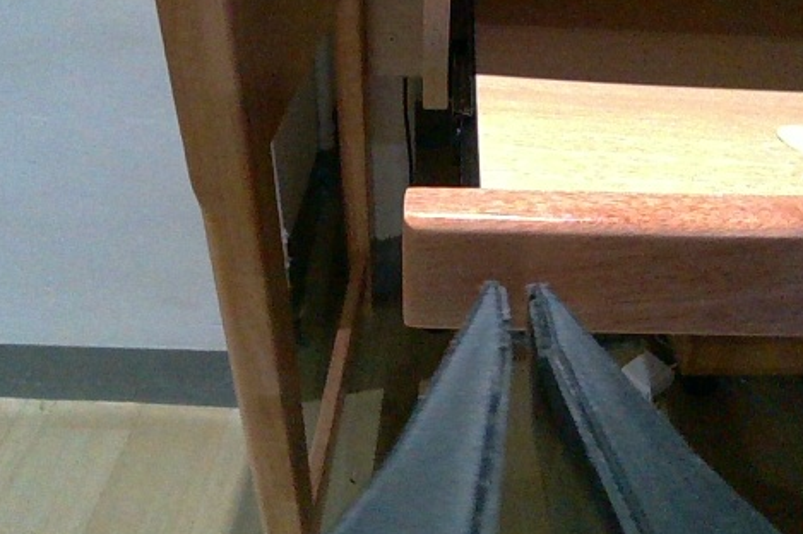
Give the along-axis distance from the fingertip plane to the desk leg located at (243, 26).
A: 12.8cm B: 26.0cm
B
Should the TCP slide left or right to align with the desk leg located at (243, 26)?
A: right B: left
B
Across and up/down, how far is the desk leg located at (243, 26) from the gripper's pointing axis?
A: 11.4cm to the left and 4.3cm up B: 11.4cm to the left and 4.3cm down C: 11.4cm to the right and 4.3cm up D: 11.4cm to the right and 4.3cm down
B
